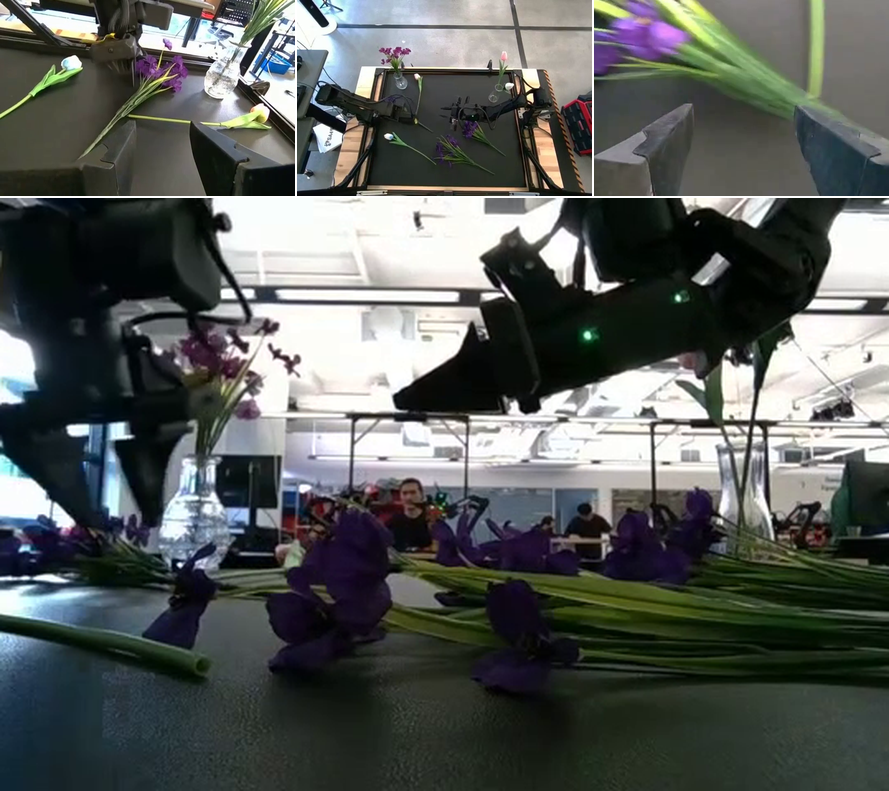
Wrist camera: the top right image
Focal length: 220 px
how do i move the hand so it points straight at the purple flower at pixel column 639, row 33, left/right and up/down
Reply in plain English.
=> Just 5.7 centimetres left and 3.9 centimetres up.
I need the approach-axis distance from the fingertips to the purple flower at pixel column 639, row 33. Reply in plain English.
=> 1.9 centimetres ahead.
